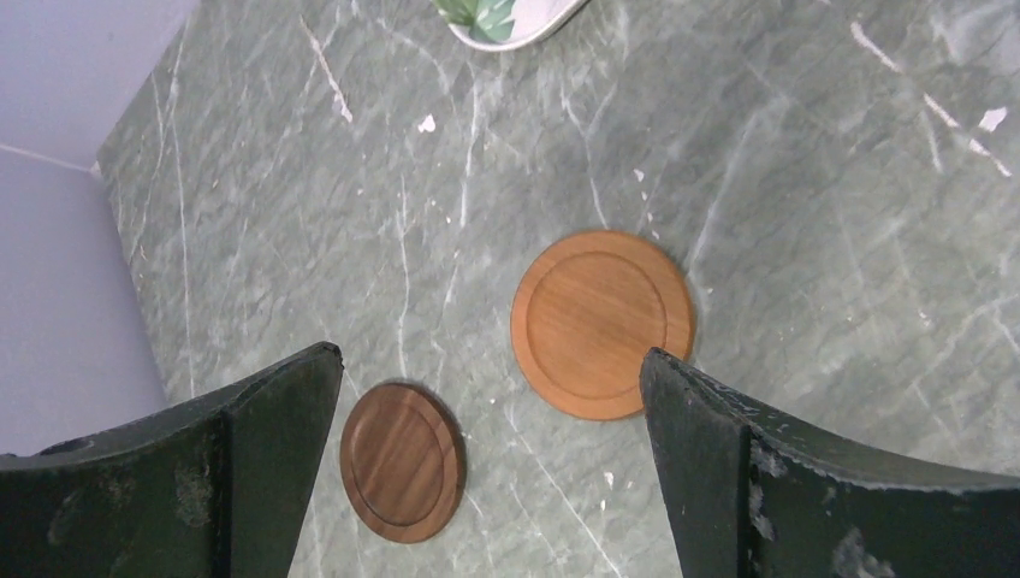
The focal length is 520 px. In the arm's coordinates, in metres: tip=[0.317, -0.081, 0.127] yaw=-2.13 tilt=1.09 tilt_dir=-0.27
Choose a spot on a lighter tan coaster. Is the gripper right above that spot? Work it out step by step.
Lighter tan coaster: at (602, 323)
Where the gripper would land: (606, 356)
Offset right in the image: about -0.001 m
Offset up in the image: about 0.016 m
Image right, in the arm's axes = (cos(yaw), sin(yaw)) = (cos(-2.13), sin(-2.13)) = (-0.531, -0.848)
Image up, in the arm's axes = (-sin(yaw), cos(yaw)) = (0.848, -0.531)
Move = offset right * image right + offset up * image up = -0.001 * (-0.531, -0.848) + 0.016 * (0.848, -0.531) = (0.014, -0.008) m
Goal = tip + move = (0.317, -0.081) + (0.014, -0.008) = (0.331, -0.089) m
Length of the move = sqrt(0.014^2 + (-0.008)^2) = 0.016 m
Lined up (within 0.02 m)? 0.016 < 0.02, so yes
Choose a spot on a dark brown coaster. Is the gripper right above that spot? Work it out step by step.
Dark brown coaster: at (402, 460)
Where the gripper would land: (606, 356)
Offset right in the image: about -0.122 m
Offset up in the image: about -0.060 m
Image right, in the arm's axes = (cos(yaw), sin(yaw)) = (cos(-2.13), sin(-2.13)) = (-0.531, -0.848)
Image up, in the arm's axes = (-sin(yaw), cos(yaw)) = (0.848, -0.531)
Move = offset right * image right + offset up * image up = -0.122 * (-0.531, -0.848) + (-0.060) * (0.848, -0.531) = (0.014, 0.135) m
Goal = tip + move = (0.317, -0.081) + (0.014, 0.135) = (0.331, 0.054) m
Length of the move = sqrt(0.014^2 + 0.135^2) = 0.136 m
Lined up (within 0.02 m)? 0.136 >= 0.02, so no
